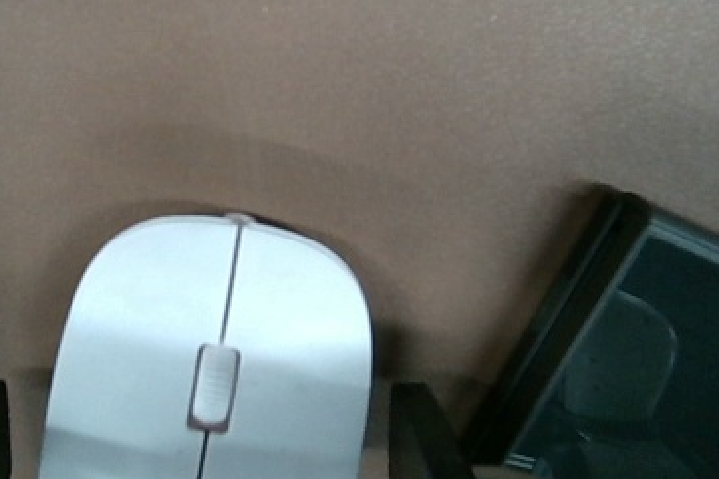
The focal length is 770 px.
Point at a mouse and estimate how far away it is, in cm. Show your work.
Pixel: (205, 424)
Edge pixels: (49, 408), (359, 452)
Size in the image = sqrt((359 - 49)^2 + (452 - 408)^2) = 313 px
Physical size: about 5.6 cm
Depth = focal length * physical size / size in the image = 770 * 5.6 / 313 = 13.8 cm
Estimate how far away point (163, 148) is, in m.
0.141
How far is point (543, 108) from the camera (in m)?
0.139
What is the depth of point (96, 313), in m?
0.135
